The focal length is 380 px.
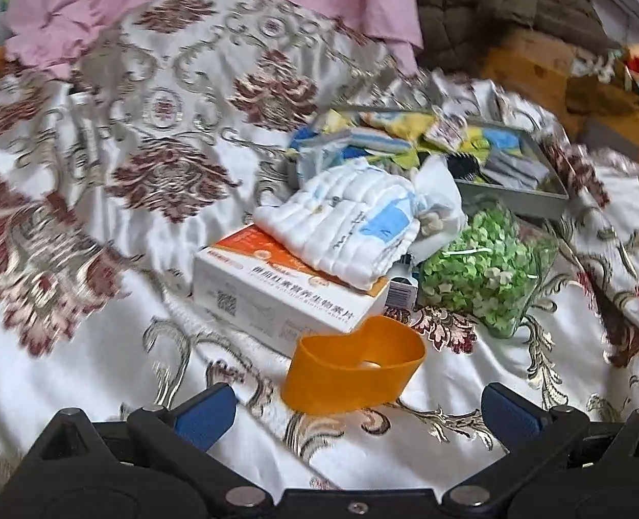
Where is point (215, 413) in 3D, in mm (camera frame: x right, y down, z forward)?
(-36, 50, 117)

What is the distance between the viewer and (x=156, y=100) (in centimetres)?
51.8

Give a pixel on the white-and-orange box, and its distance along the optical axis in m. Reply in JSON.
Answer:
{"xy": [272, 295], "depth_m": 0.245}

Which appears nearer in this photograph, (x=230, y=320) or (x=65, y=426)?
(x=65, y=426)

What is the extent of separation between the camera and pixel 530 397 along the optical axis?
252mm

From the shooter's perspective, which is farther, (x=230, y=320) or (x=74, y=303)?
(x=230, y=320)

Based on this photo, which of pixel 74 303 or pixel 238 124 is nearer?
pixel 74 303

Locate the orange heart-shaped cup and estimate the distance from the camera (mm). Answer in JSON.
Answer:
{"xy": [354, 371], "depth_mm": 202}

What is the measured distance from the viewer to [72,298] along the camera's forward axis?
209mm

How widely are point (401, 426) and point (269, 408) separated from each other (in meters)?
0.08

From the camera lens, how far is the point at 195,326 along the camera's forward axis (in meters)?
0.26

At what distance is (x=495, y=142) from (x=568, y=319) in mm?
378

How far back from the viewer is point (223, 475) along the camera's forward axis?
2.51 inches

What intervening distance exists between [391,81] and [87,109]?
570 millimetres

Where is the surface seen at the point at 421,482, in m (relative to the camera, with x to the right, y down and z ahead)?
(0.056, 0.125, 0.184)

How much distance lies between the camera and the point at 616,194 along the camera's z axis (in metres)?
0.41

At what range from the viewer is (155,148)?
0.44 m

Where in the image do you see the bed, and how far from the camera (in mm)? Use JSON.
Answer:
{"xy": [73, 340], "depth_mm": 196}

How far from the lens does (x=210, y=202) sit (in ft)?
1.32

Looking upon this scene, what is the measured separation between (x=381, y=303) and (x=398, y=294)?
3.5 centimetres
